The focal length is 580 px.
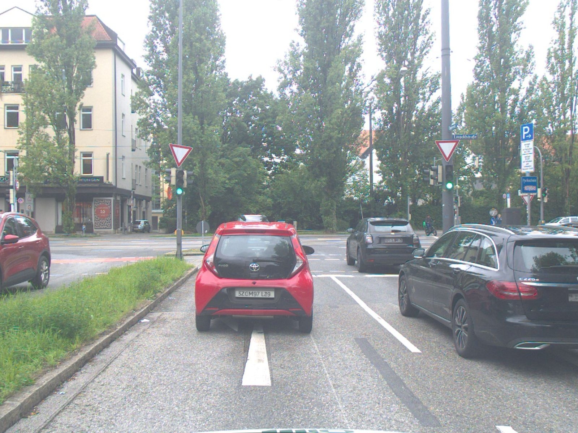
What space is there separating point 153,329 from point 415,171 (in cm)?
5280

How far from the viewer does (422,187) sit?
215ft

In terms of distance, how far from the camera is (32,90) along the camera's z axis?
50.0 metres

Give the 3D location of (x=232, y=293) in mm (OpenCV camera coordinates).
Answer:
(-719, 936, 7453)

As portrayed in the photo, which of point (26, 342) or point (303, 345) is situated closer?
point (26, 342)

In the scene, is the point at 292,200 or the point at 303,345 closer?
the point at 303,345

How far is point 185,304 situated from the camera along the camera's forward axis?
1031 centimetres

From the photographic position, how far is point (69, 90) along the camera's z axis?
48154mm

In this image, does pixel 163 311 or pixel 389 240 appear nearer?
pixel 163 311

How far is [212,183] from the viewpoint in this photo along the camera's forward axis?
167 ft

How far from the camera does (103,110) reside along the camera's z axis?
5774cm

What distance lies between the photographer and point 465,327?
686 centimetres

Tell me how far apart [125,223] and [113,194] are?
2939 mm

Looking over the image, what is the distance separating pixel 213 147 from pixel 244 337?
4452cm

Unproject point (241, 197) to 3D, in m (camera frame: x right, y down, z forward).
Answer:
(-4.65, -1.81, 57.07)

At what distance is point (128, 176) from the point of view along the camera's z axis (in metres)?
63.5

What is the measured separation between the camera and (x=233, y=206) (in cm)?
6080

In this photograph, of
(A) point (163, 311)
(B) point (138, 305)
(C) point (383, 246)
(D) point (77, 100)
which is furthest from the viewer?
(D) point (77, 100)

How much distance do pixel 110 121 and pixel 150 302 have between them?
51.8 metres

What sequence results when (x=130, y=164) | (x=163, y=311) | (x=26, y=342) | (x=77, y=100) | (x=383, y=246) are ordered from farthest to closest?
(x=130, y=164) → (x=77, y=100) → (x=383, y=246) → (x=163, y=311) → (x=26, y=342)

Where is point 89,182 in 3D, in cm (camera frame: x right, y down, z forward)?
(-1954, -319, 5671)

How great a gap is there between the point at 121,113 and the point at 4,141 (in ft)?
37.8

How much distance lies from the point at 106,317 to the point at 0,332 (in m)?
1.57
